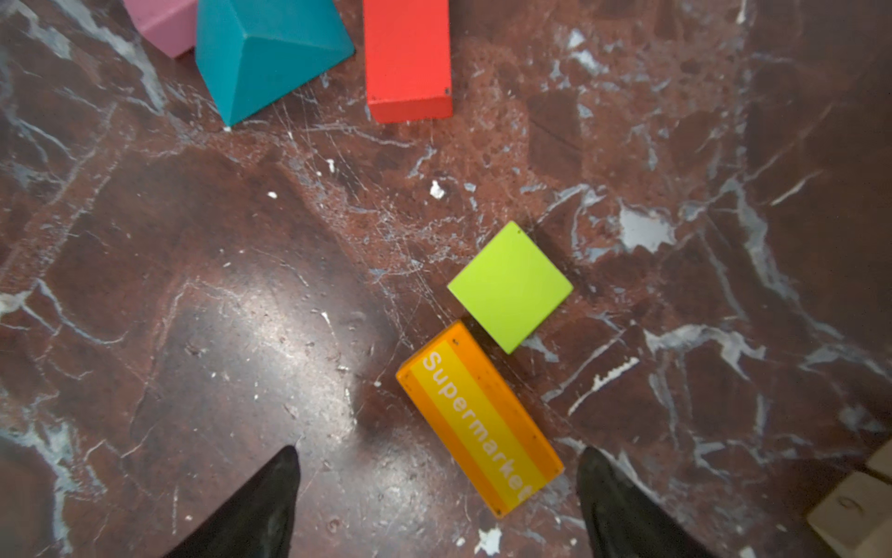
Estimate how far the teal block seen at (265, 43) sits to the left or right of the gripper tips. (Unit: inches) 2.1 in left.
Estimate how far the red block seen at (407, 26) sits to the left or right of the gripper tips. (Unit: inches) 0.3 in left.
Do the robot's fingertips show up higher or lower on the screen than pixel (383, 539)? The robot's fingertips are higher in the image.
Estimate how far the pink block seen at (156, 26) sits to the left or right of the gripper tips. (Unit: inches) 3.8 in left.
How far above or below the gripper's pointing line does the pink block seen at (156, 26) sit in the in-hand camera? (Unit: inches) Roughly 4.5 in up.
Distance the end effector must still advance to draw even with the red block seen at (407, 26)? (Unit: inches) Approximately 2.8 in.
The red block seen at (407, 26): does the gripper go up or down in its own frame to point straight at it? It's up.
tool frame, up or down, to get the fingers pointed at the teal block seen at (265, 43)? You'd move up.
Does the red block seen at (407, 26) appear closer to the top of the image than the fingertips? Yes.
